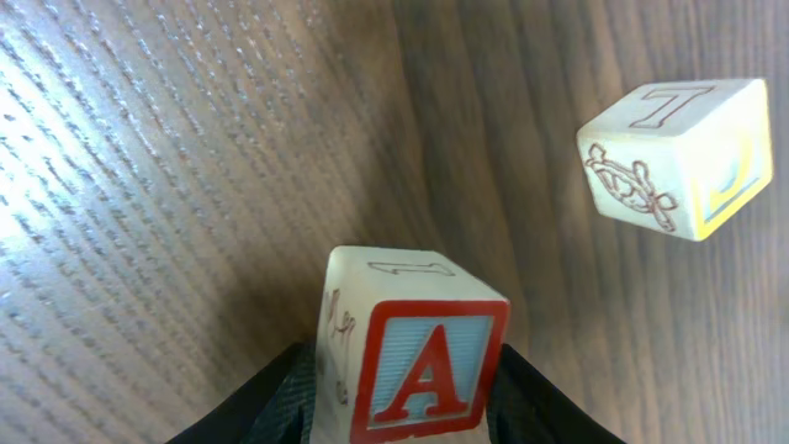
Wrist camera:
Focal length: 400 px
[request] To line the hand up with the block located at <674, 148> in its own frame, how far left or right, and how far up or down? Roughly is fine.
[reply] Right by 6 centimeters and up by 5 centimeters
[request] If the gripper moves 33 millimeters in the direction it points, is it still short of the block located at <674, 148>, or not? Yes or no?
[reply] No
